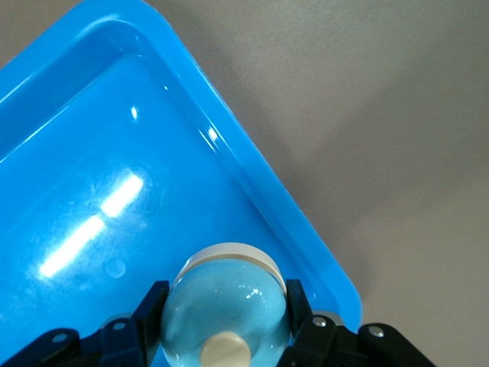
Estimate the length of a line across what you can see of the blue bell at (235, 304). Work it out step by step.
True size ≈ 5.0 cm
Opposite edges: (165, 304), (286, 304)
Apparent size = 286 - 165 = 121 px
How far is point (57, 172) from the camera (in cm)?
20.1
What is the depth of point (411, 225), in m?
0.21
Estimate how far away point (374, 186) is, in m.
0.21
